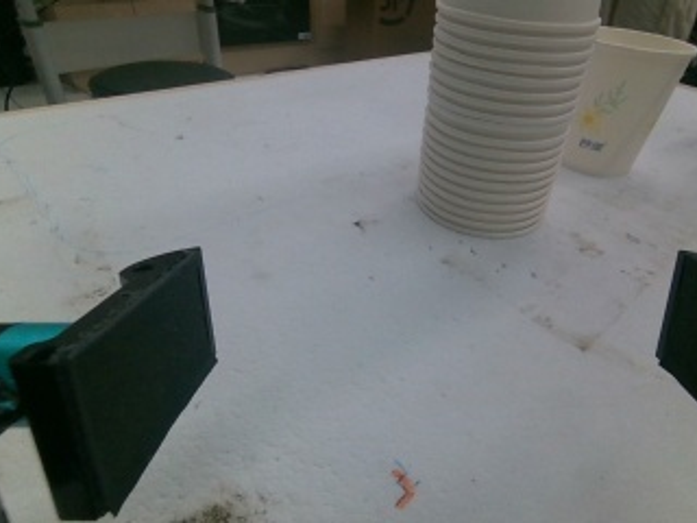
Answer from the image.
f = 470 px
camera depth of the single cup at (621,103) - 27 centimetres
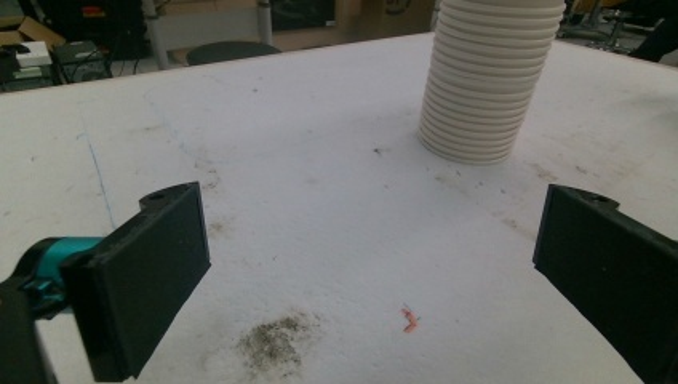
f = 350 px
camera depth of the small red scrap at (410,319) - 14 centimetres
